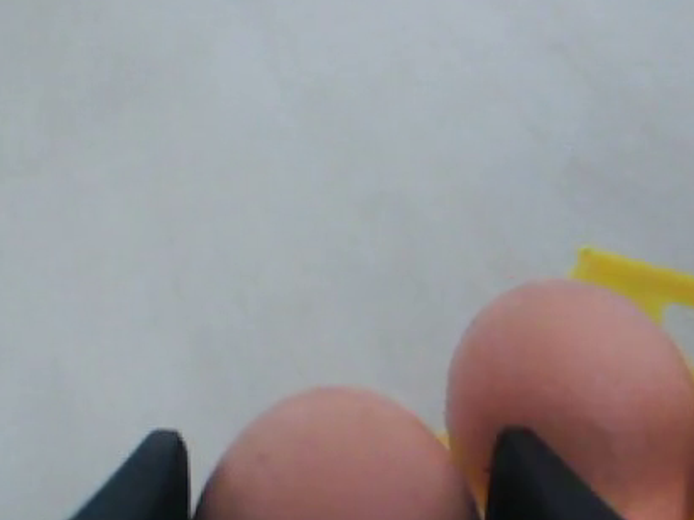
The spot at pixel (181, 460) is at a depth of 0.107 m.
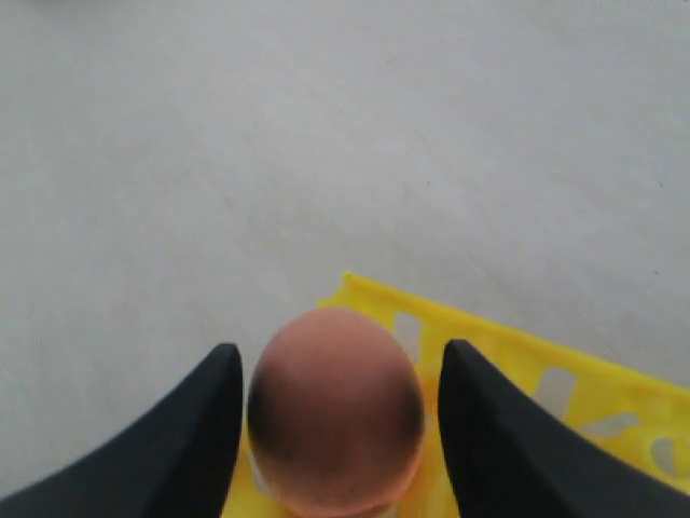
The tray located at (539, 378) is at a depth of 0.182 m.
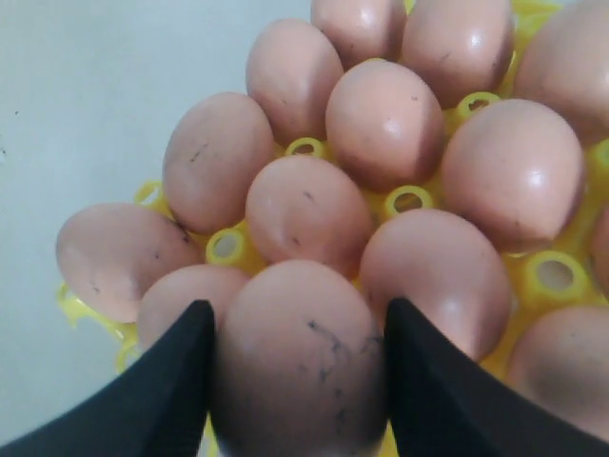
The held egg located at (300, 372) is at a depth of 0.089 m.
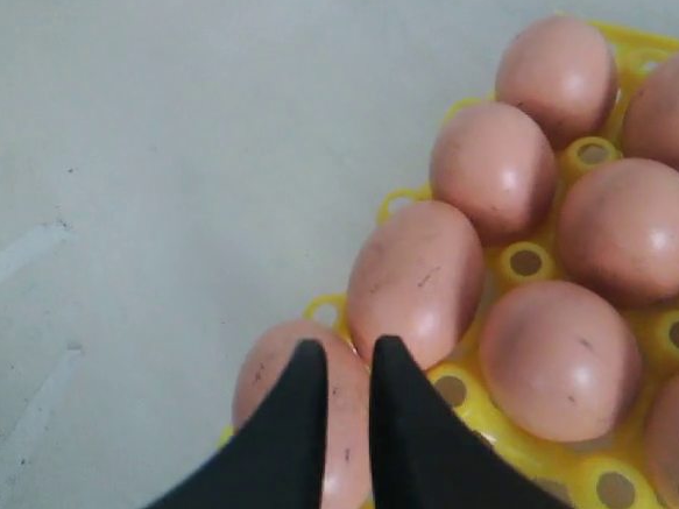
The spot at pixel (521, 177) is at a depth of 0.189 m.
